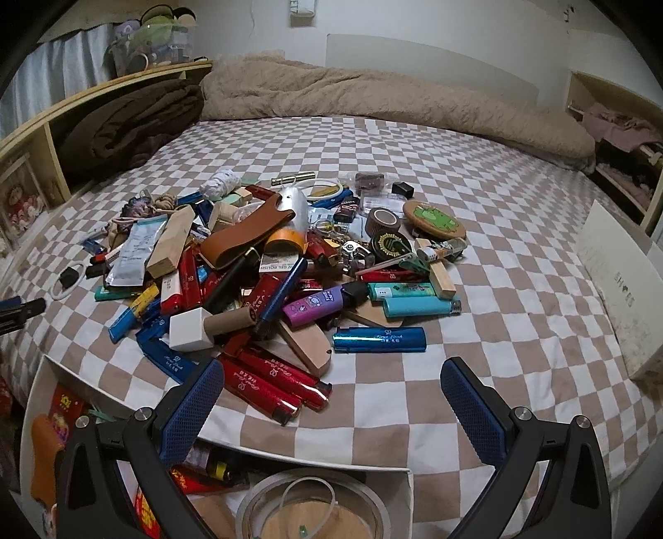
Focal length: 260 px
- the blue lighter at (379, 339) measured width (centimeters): 2
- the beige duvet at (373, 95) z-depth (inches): 31
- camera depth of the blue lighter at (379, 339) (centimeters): 21
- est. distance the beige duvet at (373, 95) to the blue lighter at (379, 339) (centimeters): 99
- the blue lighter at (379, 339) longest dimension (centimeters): 8
